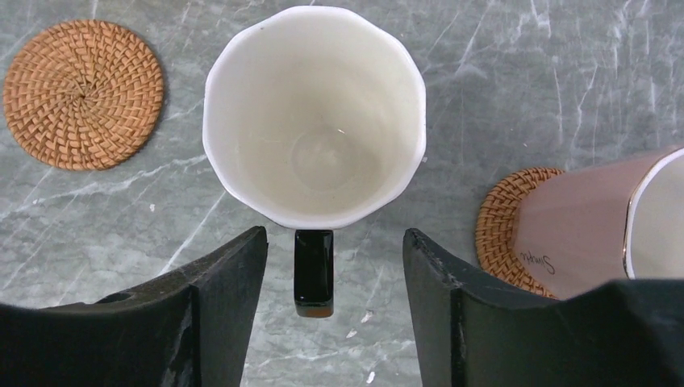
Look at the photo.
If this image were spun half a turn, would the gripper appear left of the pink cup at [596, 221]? no
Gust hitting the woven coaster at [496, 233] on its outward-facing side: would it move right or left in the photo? left
